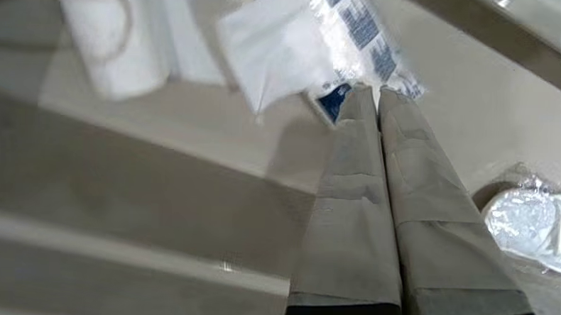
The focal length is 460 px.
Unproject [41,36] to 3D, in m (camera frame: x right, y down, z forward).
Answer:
(-0.200, -0.103, 0.401)

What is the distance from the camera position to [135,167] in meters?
0.414

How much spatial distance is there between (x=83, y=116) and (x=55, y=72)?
0.045 m

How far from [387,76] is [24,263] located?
1.025ft

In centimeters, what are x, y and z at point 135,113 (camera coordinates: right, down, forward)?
(-13.5, -4.3, 44.6)

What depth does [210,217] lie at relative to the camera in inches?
15.94

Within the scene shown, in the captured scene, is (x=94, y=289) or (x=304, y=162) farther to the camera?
(x=304, y=162)

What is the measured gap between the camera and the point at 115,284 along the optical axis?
31.7cm

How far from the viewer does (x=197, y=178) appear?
44.6 centimetres

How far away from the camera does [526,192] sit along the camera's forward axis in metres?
0.583

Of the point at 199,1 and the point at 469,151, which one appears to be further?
the point at 469,151

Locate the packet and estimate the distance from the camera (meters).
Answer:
[304, 35], 0.384 meters

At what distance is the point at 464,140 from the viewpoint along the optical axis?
1.735 feet

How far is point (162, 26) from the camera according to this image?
409 millimetres

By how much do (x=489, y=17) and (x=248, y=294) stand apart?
0.356 metres

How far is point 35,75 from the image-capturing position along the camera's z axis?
41.5 centimetres

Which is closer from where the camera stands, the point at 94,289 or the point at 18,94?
the point at 94,289

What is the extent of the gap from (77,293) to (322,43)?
0.842 feet
